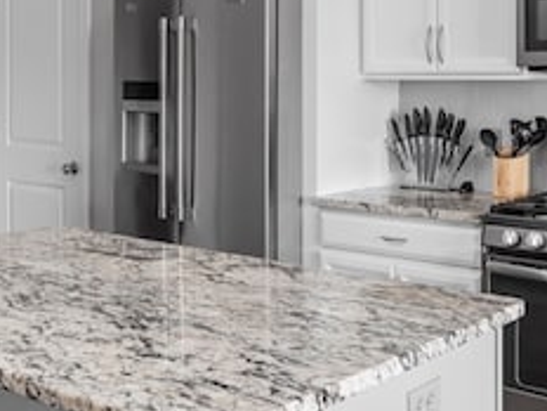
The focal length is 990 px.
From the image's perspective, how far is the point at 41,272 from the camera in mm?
2320

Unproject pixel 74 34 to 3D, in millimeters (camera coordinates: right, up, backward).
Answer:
(-945, 812, -4656)

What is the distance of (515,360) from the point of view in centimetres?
325

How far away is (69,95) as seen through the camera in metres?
4.73

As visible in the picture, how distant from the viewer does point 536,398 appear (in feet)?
10.6

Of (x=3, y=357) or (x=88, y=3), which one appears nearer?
(x=3, y=357)

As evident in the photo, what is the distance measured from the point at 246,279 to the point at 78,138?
2.65 m

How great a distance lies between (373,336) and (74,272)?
0.87 metres

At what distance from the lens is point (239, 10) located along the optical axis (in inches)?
143

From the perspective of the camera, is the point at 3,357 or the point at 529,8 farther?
the point at 529,8

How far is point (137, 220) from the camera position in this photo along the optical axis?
4.08 m

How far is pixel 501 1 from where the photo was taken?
346cm

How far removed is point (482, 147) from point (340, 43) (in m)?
0.71

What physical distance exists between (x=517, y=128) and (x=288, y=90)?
2.89 ft

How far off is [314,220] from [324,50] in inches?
25.0

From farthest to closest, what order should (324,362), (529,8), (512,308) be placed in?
(529,8)
(512,308)
(324,362)

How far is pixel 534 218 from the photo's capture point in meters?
3.12

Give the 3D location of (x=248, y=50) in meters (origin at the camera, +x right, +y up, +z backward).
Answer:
(-0.09, 0.57, -3.61)

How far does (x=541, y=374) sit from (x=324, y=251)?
0.90 m

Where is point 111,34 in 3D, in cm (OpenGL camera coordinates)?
(-73, 77, -444)

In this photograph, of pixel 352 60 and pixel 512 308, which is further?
pixel 352 60

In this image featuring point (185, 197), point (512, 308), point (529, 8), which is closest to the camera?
point (512, 308)

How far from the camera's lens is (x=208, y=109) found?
3.77 metres
